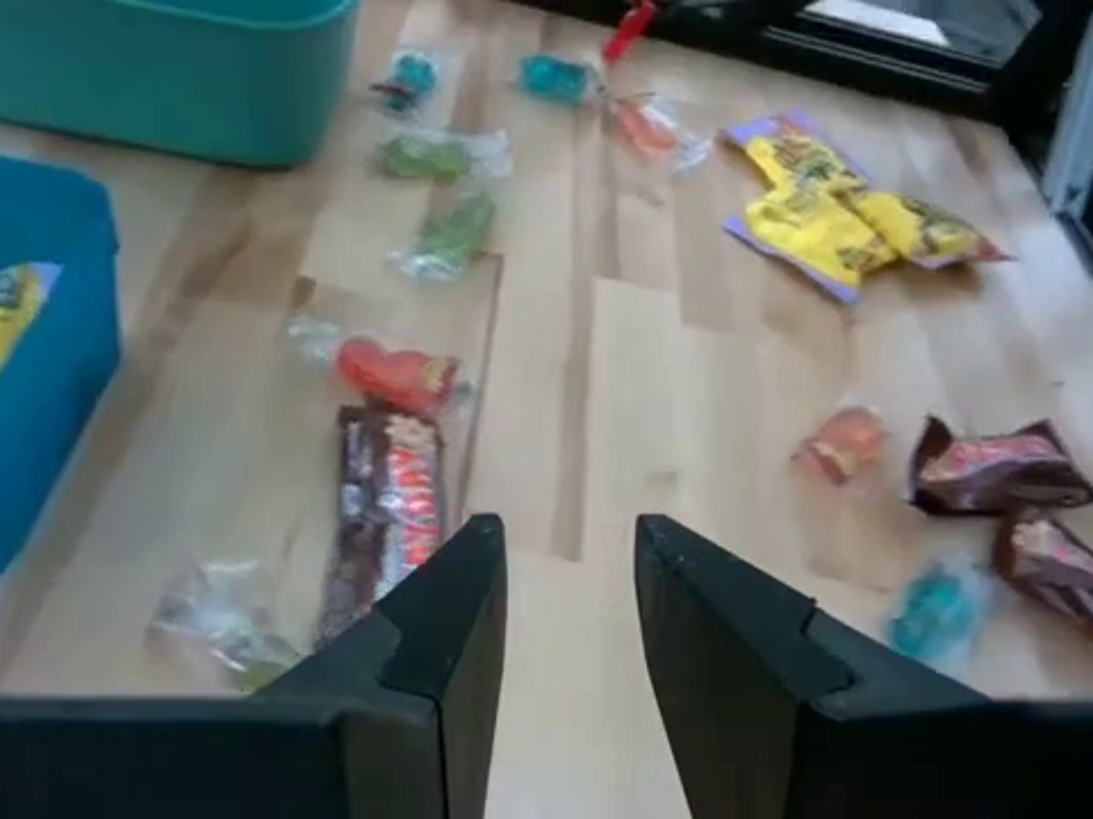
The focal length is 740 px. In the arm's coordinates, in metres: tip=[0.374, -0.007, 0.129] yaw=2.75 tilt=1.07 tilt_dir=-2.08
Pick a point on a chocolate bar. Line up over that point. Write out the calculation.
Chocolate bar: pixel (996, 474)
Where the gripper would land: (445, 783)
Offset right in the image ≈ 0.213 m
Offset up in the image ≈ 0.119 m
Image right, in the arm's axes = (cos(yaw), sin(yaw)) = (cos(2.75), sin(2.75)) = (-0.924, 0.382)
Image up, in the arm's axes = (-sin(yaw), cos(yaw)) = (-0.382, -0.924)
Move = offset right · image right + offset up · image up = 0.213 · (-0.924, 0.382) + 0.119 · (-0.382, -0.924) = (-0.242, -0.029) m
Target = tip + move = (0.374, -0.007) + (-0.242, -0.029) = (0.132, -0.036) m
Length of the move = √((-0.242)² + (-0.029)²) = 0.244 m
Lined up to begin with (within 0.02 m)? 0.244 ≥ 0.02, so no
